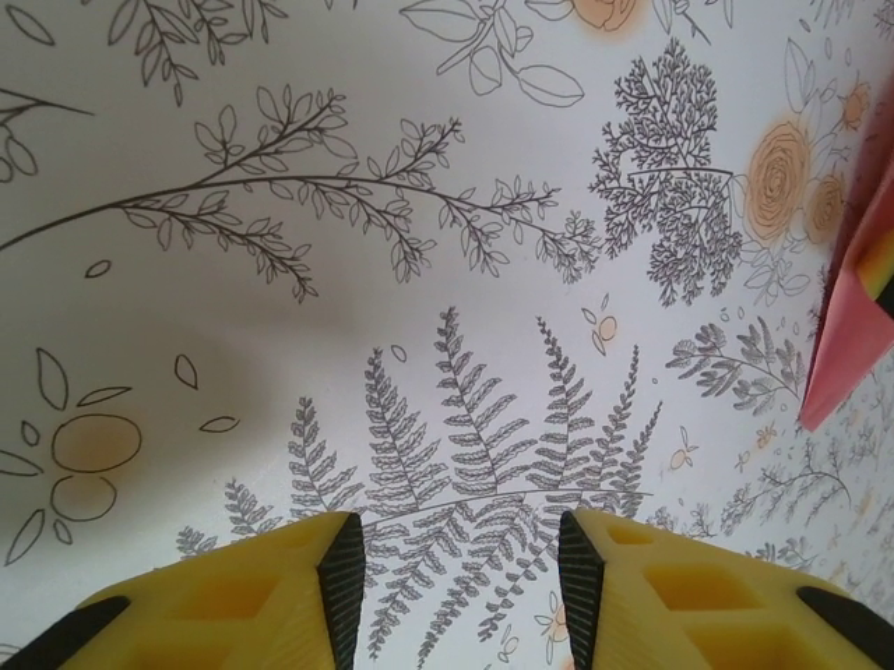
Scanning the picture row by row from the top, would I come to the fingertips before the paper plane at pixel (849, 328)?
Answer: no
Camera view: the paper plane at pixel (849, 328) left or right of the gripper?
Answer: right
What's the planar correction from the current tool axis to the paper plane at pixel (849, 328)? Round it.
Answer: 17cm right / 3cm down
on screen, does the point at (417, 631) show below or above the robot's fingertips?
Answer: below
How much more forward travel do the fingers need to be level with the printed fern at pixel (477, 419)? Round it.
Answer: 5cm
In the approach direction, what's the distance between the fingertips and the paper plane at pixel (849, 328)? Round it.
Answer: 14cm
